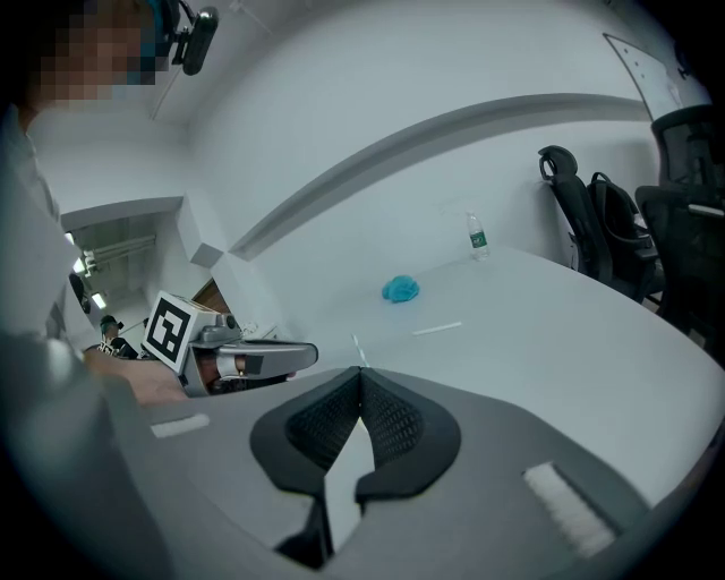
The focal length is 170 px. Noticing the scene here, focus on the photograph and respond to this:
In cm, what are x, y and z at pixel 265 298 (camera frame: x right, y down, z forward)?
(-90.6, 10.9, 147.9)

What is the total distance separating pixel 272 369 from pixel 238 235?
146.0 cm

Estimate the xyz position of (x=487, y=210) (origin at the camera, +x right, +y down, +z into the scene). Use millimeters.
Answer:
(730, -448, 821)

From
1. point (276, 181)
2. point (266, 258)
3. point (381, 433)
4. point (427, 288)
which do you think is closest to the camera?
point (381, 433)

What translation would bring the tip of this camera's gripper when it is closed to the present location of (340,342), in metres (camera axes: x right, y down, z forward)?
(-0.071, 0.145, 0.480)

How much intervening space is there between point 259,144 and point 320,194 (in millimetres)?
604

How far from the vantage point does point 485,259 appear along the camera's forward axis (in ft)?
2.192

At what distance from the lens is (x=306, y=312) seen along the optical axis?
139.1 cm

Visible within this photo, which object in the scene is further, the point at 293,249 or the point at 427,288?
the point at 293,249

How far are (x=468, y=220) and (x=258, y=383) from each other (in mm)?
873

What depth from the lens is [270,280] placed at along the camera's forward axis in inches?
54.93

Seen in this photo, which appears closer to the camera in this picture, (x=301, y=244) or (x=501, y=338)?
(x=501, y=338)

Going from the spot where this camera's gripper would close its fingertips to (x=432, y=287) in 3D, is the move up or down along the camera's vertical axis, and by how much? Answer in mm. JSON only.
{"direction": "up", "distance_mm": 52}

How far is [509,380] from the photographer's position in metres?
0.201

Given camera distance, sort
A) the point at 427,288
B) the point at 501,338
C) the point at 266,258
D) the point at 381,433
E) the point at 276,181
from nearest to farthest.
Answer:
1. the point at 381,433
2. the point at 501,338
3. the point at 427,288
4. the point at 276,181
5. the point at 266,258

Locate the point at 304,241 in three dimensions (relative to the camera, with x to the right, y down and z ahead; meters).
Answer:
(-0.423, -0.327, 1.186)

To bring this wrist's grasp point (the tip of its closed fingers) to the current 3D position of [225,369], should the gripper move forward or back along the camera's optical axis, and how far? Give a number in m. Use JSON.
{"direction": "forward", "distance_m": 0.031}

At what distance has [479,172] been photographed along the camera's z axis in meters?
0.764

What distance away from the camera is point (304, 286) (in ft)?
4.297

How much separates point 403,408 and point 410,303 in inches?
23.48

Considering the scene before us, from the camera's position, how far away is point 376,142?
741mm

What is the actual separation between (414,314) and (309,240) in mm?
928

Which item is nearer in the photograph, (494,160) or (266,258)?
(494,160)

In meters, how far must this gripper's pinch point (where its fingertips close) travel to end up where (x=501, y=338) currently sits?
0.338

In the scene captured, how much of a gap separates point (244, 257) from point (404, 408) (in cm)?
175.5

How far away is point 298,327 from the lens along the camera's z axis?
4.865 ft

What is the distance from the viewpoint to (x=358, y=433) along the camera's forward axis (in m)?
0.242
